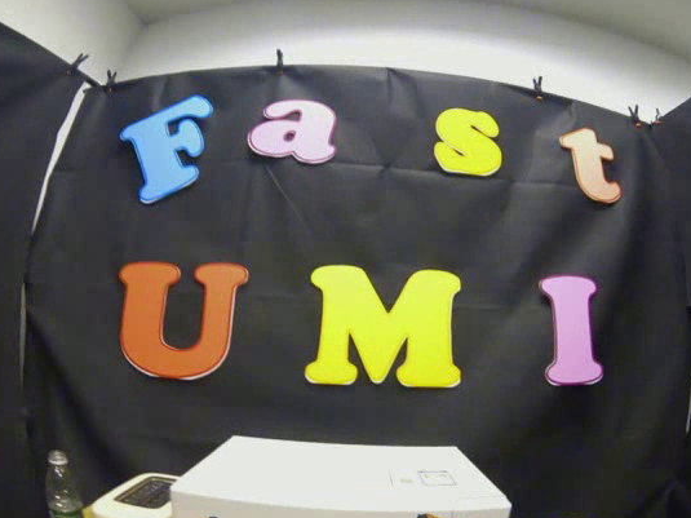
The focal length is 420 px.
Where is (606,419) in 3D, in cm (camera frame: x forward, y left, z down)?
(77.2, -63.5, 39.4)

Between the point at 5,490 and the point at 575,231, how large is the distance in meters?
1.574

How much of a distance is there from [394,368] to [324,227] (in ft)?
1.278

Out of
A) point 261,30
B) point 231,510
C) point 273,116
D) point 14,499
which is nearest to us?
point 231,510

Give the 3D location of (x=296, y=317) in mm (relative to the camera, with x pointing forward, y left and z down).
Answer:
(876, 106, 141)

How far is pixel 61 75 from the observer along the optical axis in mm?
872

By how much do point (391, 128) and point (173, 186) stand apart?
0.569 metres

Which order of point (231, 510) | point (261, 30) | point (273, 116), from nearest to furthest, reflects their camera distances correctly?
point (231, 510) < point (273, 116) < point (261, 30)

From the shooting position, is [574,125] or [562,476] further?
[574,125]

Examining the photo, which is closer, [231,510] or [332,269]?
[231,510]

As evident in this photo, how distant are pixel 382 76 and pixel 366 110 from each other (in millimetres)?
160

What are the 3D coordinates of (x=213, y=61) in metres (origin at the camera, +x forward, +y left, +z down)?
(1.123, 0.393, -0.732)

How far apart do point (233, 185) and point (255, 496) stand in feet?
2.621

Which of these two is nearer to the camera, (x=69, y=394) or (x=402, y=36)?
(x=69, y=394)

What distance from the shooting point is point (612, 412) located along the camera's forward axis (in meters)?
0.776

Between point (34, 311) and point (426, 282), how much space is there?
36.74 inches

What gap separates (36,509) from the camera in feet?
1.985

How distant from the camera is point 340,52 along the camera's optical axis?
1136 mm

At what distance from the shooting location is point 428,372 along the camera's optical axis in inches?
33.29

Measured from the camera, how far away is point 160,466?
2.363 feet

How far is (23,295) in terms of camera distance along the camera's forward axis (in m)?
0.781

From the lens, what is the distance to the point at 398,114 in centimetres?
104.1

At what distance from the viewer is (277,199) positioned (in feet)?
3.146
